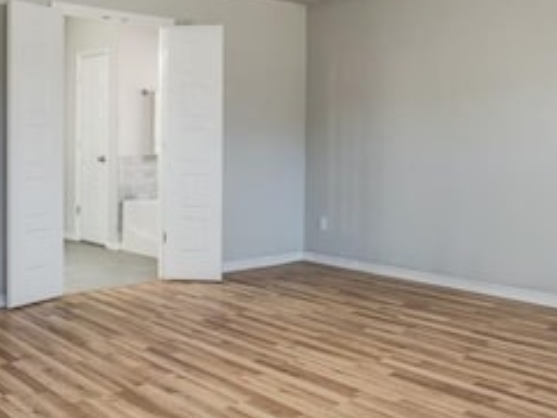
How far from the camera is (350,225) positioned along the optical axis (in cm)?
645

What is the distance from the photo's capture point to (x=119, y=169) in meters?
7.39

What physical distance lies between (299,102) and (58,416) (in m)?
4.34

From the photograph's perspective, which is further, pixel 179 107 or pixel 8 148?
pixel 179 107

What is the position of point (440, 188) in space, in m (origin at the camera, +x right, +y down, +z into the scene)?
(1.37, -0.19, 5.67)

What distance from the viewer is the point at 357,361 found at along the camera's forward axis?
12.5 ft

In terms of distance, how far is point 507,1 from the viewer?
507cm

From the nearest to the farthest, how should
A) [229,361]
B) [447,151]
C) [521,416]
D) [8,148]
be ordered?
[521,416] → [229,361] → [8,148] → [447,151]

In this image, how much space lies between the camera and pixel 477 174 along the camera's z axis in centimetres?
541

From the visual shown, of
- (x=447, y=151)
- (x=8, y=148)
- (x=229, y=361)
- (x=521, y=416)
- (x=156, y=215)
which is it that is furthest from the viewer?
(x=156, y=215)

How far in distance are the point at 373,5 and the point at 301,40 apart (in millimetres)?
918

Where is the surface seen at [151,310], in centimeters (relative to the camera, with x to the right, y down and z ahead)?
(-90, 70, 487)

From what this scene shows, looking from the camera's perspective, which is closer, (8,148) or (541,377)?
(541,377)

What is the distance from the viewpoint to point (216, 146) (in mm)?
5787

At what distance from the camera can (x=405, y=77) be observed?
5.84 metres

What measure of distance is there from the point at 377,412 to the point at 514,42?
3243 mm

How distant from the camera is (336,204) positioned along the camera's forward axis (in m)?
6.56

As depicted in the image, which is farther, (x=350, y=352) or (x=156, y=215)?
(x=156, y=215)

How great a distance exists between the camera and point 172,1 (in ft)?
18.6

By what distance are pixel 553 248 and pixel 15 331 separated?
3777mm

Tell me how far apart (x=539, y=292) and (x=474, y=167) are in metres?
1.07

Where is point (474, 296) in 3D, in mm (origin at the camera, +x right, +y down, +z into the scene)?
(1539, 666, 5336)

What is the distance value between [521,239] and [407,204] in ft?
3.52
